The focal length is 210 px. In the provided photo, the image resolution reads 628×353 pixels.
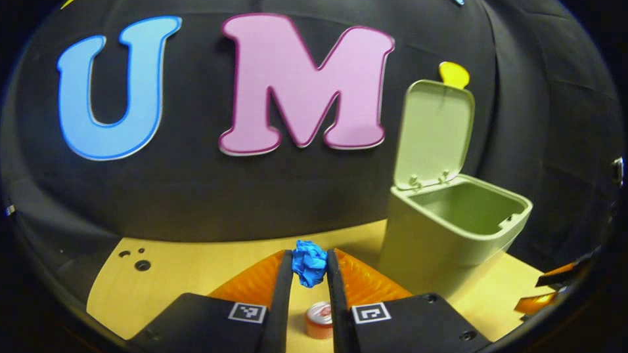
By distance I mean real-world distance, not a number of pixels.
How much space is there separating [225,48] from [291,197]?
380mm

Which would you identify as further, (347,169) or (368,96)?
(347,169)

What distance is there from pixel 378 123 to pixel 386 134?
3.8 cm

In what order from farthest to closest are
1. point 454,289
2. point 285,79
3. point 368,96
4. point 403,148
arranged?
1. point 368,96
2. point 285,79
3. point 403,148
4. point 454,289

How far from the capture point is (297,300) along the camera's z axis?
0.381m

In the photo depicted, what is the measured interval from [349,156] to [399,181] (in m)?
0.163

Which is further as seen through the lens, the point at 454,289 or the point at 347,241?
the point at 347,241

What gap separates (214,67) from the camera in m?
0.293

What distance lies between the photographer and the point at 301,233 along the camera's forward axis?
0.563 metres

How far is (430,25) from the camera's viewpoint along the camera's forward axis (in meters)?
0.327

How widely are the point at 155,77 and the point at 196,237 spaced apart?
445mm

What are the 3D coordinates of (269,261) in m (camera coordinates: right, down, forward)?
(-0.029, 0.063, 0.125)

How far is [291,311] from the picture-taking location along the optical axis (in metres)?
0.347

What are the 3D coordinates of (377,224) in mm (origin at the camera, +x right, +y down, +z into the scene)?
(218, 189, 688)

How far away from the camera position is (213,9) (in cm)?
23.1

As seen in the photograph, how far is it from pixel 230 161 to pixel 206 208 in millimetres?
149

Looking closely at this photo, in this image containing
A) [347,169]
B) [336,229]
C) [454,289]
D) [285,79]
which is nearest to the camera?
[454,289]

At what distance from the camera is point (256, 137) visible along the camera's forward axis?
0.377 metres

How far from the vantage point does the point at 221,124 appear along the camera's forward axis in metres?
0.345

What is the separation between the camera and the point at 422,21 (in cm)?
32.1

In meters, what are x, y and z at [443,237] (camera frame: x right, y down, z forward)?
(0.144, 0.081, 0.194)

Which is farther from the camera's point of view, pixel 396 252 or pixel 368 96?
pixel 368 96

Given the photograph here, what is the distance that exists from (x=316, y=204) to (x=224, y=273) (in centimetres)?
30.6
